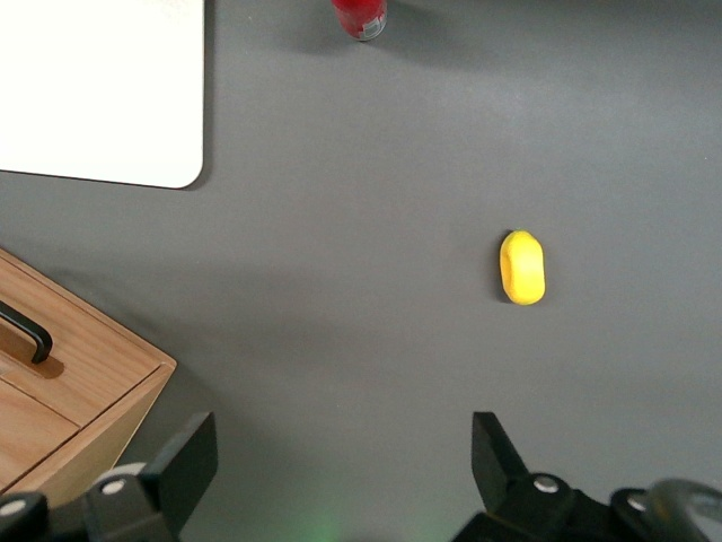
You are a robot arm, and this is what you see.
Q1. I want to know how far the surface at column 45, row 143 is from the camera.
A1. Looks like 0.510m.

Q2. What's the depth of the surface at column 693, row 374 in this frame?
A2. The surface at column 693, row 374 sits about 0.544m away.

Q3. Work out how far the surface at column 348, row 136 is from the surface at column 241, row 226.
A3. I get 0.166m.

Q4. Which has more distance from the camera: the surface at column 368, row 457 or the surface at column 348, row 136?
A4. The surface at column 368, row 457 is the more distant one.

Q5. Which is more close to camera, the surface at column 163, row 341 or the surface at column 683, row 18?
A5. The surface at column 683, row 18 is closer.

